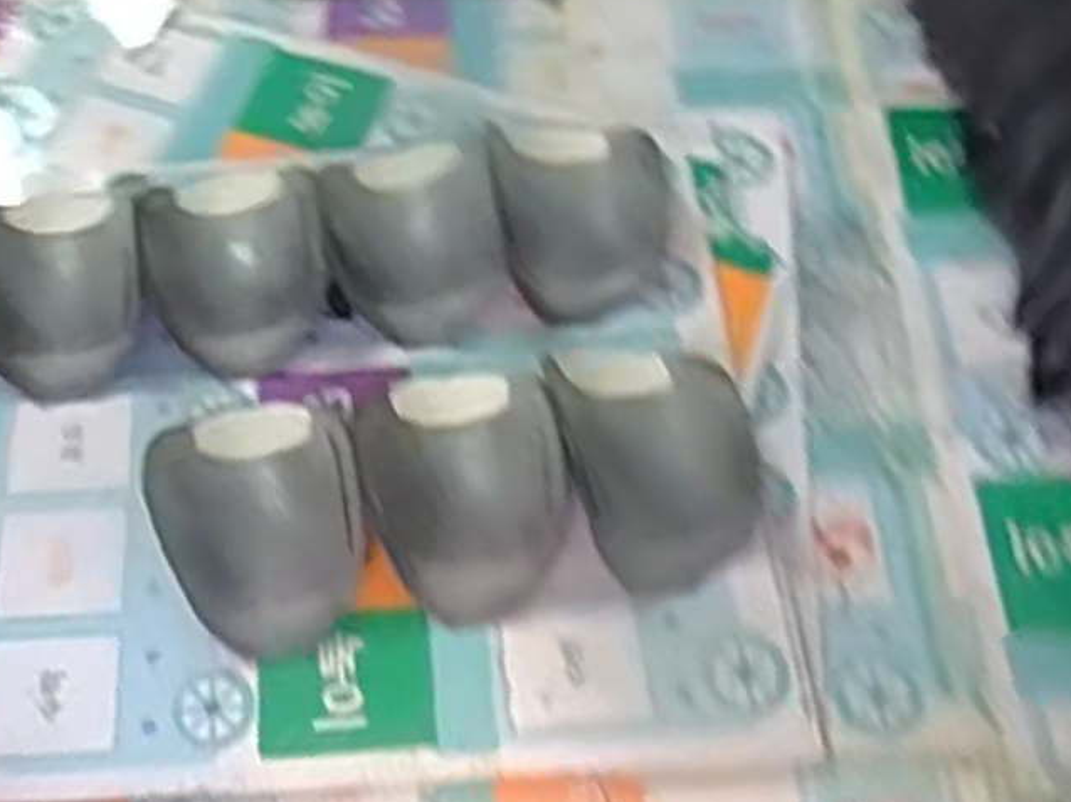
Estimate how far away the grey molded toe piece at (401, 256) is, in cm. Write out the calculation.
Opposite edges: (416, 144), (416, 346)
Physical size ≈ 11.9 cm
Size in the image = 346 − 144 = 202 px
Focal length ≈ 1340 px
Depth = focal length × physical size / size in the image = 1340 × 11.9 / 202 = 78.9 cm
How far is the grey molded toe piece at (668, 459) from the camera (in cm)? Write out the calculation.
Opposite edges: (654, 351), (654, 597)
Physical size ≈ 12.7 cm
Size in the image = 597 − 351 = 246 px
Depth = focal length × physical size / size in the image = 1340 × 12.7 / 246 = 69.2 cm
